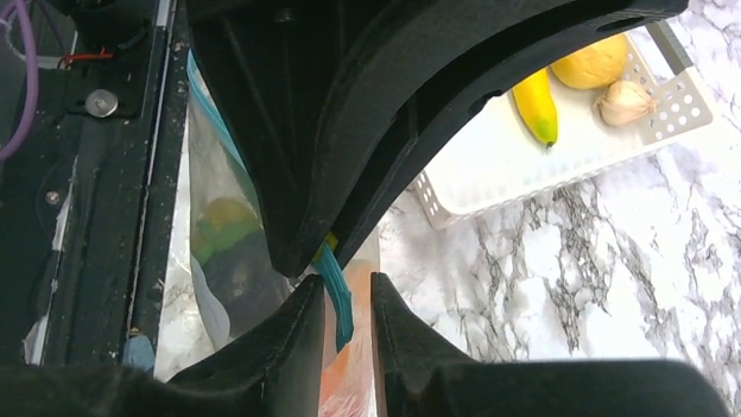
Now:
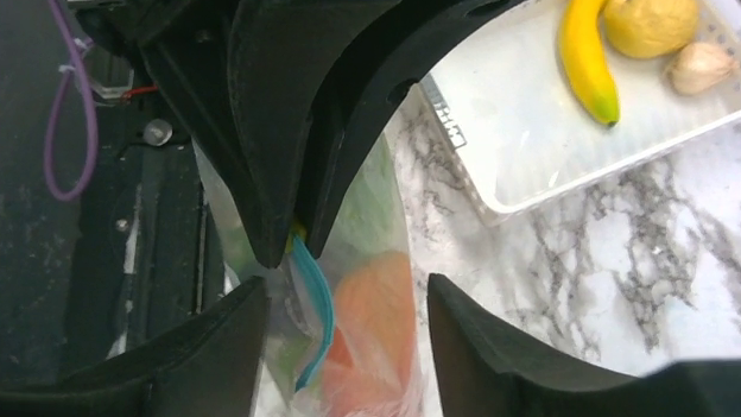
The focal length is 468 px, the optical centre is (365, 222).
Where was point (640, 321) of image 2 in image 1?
[565, 324]
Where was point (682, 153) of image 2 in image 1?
[606, 177]
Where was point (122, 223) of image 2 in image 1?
[53, 196]
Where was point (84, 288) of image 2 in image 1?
[1, 263]
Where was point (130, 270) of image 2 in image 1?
[58, 247]
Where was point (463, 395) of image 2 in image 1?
on the gripper
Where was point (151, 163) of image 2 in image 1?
[91, 135]
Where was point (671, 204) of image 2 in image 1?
[595, 221]
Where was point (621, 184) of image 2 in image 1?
[555, 200]
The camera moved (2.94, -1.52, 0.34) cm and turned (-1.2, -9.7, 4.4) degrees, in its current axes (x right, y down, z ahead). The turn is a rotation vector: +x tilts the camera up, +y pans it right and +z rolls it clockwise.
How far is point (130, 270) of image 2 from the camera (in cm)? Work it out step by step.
Match in image 1: (58, 247)
Lens distortion: small
Corrected for the turn = (58, 247) rotated by (1.2, 9.7, -4.4) degrees = (163, 254)
Parallax in x = 163 - 130 = 33 px
Pixels from centre = 163 - 365 = -202 px
Depth = (focal length * move right - pixels from centre * move ahead) / parallax = (468 * 2.94 - (-202) * 0.34) / 33 = (1375.92 - (-68.68)) / 33 = 1444.6 / 33 = 43.8 cm
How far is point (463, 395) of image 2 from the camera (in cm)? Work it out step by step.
Match in image 1: it moves with the camera, so can't triangulate
Depth ~ 10.1 cm
